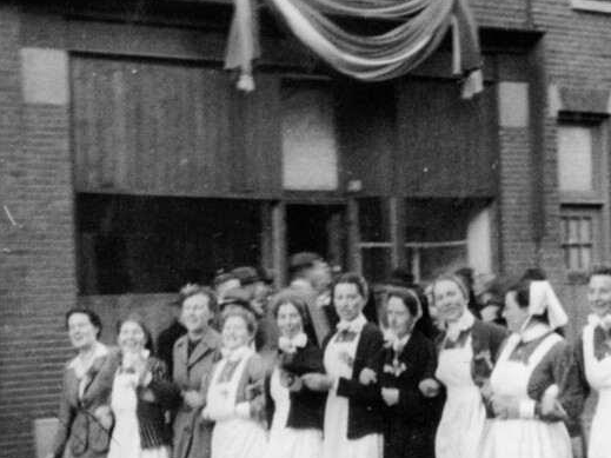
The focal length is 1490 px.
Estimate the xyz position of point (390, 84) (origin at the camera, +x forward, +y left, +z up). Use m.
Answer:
(16.43, -0.93, 1.59)

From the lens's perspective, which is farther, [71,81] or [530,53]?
[530,53]

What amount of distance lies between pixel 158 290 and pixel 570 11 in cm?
670

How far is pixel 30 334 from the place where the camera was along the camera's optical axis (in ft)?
43.7

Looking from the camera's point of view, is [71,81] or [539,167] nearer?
[71,81]

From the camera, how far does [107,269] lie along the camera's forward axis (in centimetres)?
1410

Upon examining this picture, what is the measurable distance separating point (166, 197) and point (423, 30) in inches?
136

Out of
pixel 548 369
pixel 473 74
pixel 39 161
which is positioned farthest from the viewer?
pixel 473 74

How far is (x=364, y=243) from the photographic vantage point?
16215 millimetres

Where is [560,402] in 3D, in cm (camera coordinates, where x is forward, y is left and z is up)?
(798, -137, -93)

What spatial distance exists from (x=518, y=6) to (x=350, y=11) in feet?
10.2

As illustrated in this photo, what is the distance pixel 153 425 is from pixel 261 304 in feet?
6.78

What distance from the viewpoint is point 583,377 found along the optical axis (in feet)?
26.6

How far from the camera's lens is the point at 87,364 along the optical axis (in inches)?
367

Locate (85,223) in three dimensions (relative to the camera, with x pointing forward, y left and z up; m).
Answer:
(13.90, 2.06, 0.05)

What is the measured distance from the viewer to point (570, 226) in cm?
1821

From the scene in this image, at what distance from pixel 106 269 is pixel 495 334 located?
19.5 ft

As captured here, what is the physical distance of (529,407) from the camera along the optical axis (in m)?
7.98

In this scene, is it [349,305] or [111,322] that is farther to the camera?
[111,322]

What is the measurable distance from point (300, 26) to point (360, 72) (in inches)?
36.6

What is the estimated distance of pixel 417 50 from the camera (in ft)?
51.7

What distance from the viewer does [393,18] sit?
51.5 ft

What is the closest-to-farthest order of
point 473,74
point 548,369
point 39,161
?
point 548,369
point 39,161
point 473,74
